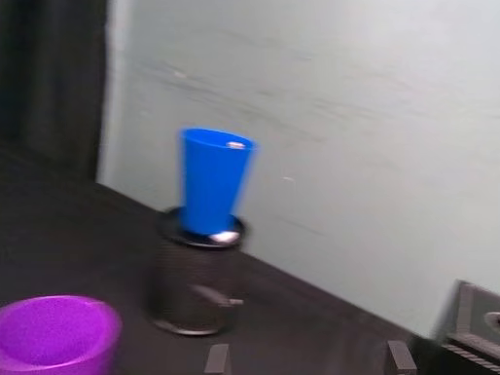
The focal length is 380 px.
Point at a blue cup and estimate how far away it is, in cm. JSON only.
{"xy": [216, 156], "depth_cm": 29.7}
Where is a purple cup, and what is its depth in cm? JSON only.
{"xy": [43, 349], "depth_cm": 23.8}
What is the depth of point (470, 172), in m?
0.658
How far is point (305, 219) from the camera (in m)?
0.817
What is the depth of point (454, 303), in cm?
34.9
